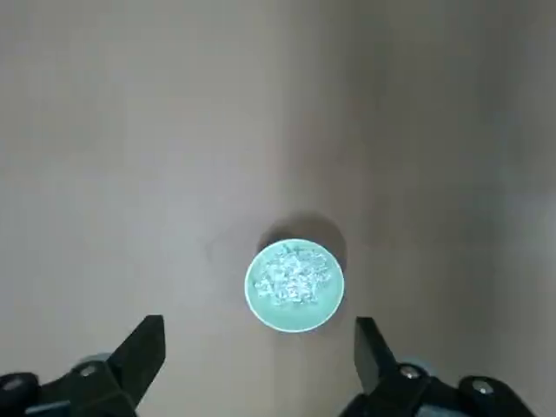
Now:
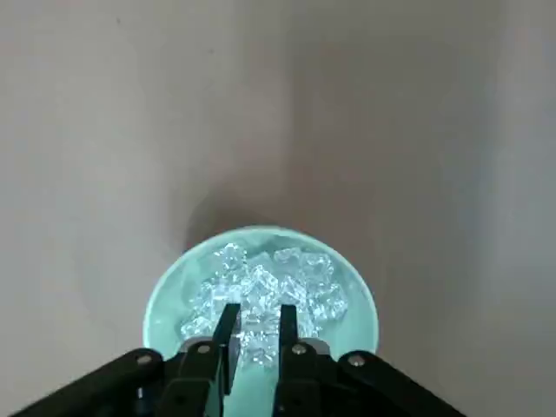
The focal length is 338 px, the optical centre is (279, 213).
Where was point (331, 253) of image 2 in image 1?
[325, 250]
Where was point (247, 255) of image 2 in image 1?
[287, 251]
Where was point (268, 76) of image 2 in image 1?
[301, 172]
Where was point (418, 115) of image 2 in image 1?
[368, 190]
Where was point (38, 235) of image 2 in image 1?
[190, 238]
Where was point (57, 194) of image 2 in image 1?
[202, 219]
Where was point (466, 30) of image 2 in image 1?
[389, 155]
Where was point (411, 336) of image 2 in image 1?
[365, 297]
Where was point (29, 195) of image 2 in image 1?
[189, 219]
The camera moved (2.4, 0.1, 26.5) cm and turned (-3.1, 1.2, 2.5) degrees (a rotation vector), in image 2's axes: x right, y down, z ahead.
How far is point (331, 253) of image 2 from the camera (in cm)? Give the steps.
Same point in image 1: (325, 250)
Lens distortion: small
Without the rotation = (325, 250) rotated by (3.1, -1.2, -2.5) degrees = (319, 230)
Shift in y = 230 − 253 = -23 px
Pixels from centre = 230 − 213 = 17 px
Depth = (focal length × move down − pixels from centre × move ahead) / shift = (338 × 0.1 − 17 × 26.5) / (-23) = (33.8 − 450.5) / (-23) = -416.7 / (-23) = 18.1 cm
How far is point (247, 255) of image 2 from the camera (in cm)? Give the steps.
Same point in image 1: (287, 251)
Lens distortion: small
Without the rotation = (287, 251) rotated by (3.1, -1.2, -2.5) degrees = (281, 232)
Shift in x = 281 − 247 = 34 px
Pixels from centre = 281 − 279 = 2 px
Depth = (focal length × move right − pixels from centre × move ahead) / shift = (338 × 2.4 − 2 × 26.5) / 34 = (811.2 − 53) / 34 = 758.2 / 34 = 22.3 cm
